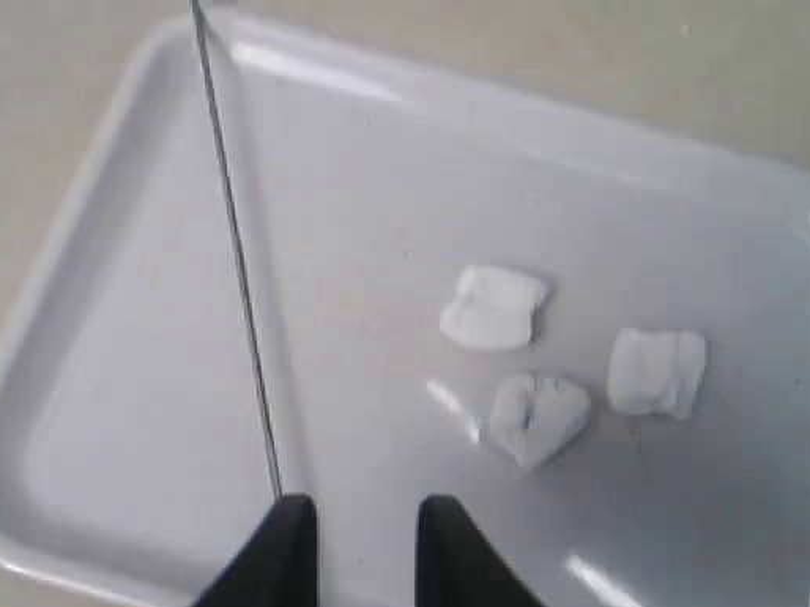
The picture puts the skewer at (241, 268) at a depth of 25.0 centimetres.
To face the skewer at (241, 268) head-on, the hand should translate 4.0 centimetres left and 0.7 centimetres up.
